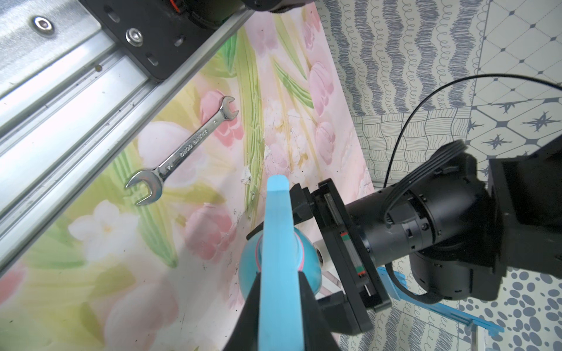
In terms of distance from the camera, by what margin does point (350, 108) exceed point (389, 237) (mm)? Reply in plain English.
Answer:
The additional distance from the camera to point (350, 108), beyond point (389, 237), is 453 millimetres.
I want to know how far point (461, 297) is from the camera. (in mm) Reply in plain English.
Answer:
From the viewpoint of this photo, point (461, 297) is 188 millimetres away.
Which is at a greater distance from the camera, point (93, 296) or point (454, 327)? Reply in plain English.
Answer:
For point (93, 296) versus point (454, 327), the deeper object is point (454, 327).
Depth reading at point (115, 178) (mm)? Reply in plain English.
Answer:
Looking through the camera, point (115, 178) is about 167 millimetres away.
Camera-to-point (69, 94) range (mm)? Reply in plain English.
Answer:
Along the camera's viewing axis, point (69, 94) is 144 millimetres out.
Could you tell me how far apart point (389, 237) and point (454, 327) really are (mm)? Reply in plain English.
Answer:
From point (389, 237) to point (454, 327) it is 597 millimetres.
